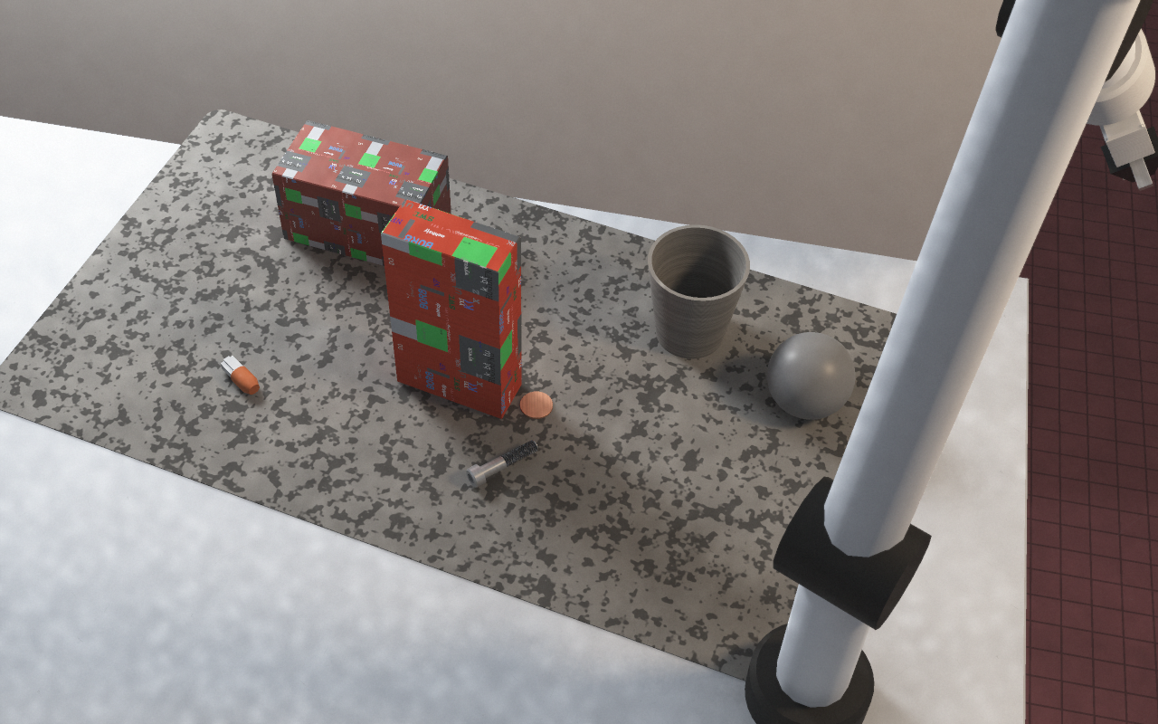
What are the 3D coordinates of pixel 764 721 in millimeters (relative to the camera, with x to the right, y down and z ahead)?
(121, 236, 984)

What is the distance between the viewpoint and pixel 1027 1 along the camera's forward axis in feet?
2.073

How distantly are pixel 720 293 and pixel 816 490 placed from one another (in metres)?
0.366

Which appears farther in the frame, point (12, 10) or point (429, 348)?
point (12, 10)

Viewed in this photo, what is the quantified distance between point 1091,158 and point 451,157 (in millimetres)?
1283

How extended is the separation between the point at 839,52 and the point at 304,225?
1.999ft

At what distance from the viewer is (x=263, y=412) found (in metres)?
1.150

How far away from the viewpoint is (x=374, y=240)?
4.018 feet

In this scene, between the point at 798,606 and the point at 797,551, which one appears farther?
the point at 798,606

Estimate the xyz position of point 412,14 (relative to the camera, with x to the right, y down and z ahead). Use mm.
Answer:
(-177, -372, 1603)

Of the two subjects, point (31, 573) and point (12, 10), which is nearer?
point (31, 573)

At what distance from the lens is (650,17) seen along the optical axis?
1.547 metres

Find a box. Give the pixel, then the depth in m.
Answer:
(454,307), 1.069 m

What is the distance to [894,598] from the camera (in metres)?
0.854

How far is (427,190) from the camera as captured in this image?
119.5 centimetres

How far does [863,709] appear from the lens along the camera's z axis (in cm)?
97.4

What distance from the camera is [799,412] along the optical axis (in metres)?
1.129

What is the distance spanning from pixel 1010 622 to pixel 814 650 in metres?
0.211

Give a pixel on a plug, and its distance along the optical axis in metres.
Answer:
(240,376), 1.155 metres
